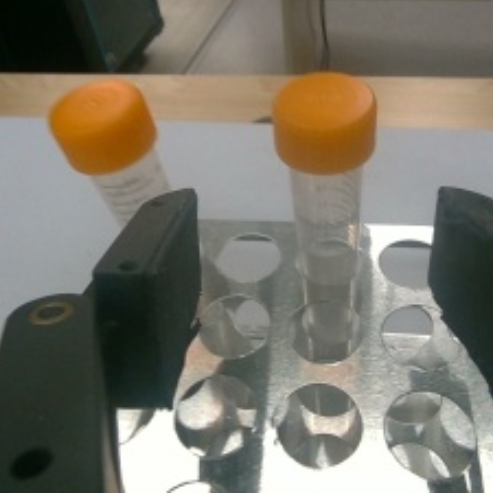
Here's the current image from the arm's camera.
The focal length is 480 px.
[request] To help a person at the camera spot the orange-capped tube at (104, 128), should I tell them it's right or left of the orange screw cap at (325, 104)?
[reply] Left.
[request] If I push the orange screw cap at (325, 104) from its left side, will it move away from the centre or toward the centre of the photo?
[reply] Away from the centre.
